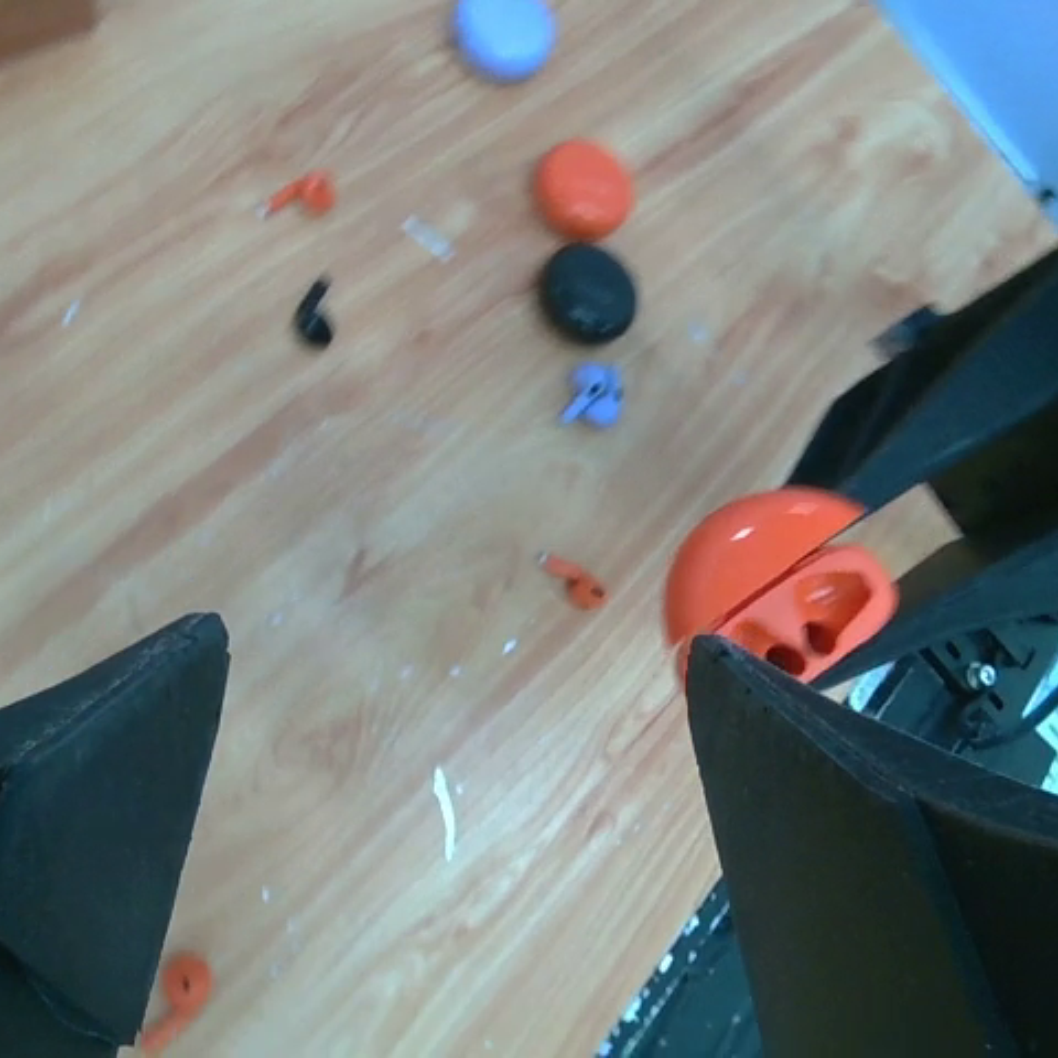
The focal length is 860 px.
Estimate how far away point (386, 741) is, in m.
0.336
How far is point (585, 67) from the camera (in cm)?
44.9
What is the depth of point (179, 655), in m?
0.127
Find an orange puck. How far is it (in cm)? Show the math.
Pixel: (585, 192)
Endpoints: (546, 154), (618, 225)
Apparent span = sqrt((618 - 546)^2 + (225 - 154)^2) = 101 px
Real span ≈ 4.8 cm
Distance = focal length * real span / apparent span = 860 * 4.8 / 101 = 40.9 cm
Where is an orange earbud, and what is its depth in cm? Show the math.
Pixel: (316, 192)
Endpoints: (275, 193), (333, 191)
Apparent span = sqrt((333 - 275)^2 + (193 - 191)^2) = 58 px
Real span ≈ 2.4 cm
Distance = focal length * real span / apparent span = 860 * 2.4 / 58 = 35.6 cm
